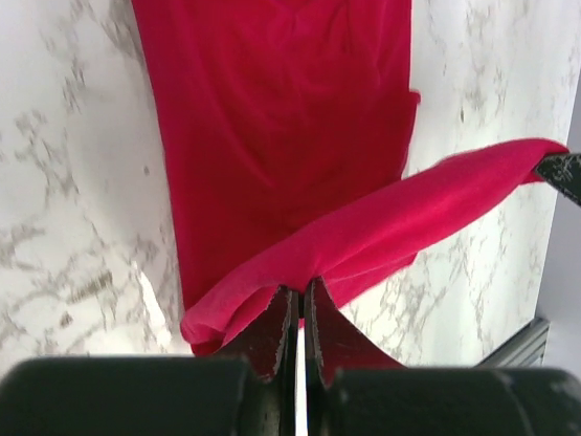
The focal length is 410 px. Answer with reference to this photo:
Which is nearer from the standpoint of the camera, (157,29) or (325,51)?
(157,29)

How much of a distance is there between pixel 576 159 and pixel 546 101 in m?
0.318

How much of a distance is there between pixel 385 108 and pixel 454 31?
117mm

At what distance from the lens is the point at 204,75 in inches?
9.08

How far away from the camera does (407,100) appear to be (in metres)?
0.330

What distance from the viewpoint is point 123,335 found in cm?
24.6

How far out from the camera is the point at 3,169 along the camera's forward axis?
7.58 inches

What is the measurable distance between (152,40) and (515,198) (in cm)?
47.5

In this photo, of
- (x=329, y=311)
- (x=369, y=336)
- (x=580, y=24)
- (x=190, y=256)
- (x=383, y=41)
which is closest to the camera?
(x=329, y=311)

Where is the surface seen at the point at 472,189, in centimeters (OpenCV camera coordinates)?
(9.3, -1.5, 20.6)

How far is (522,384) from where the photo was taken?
31mm

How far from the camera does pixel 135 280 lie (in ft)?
0.796

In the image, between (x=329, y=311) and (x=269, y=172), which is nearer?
(x=329, y=311)

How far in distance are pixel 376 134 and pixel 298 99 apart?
0.246 feet

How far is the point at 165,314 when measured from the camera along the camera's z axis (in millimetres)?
260

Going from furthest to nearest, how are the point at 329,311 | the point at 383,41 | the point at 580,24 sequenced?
1. the point at 580,24
2. the point at 383,41
3. the point at 329,311

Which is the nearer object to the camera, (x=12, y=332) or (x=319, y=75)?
(x=12, y=332)

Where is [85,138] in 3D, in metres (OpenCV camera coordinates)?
(-0.103, -0.040, 0.209)

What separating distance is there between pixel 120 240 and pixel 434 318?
1.199 ft

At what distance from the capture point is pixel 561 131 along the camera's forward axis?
54.8 centimetres

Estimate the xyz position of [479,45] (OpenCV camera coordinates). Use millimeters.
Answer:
(181, -165, 387)

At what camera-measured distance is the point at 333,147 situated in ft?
0.957

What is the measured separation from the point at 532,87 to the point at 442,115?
176 millimetres
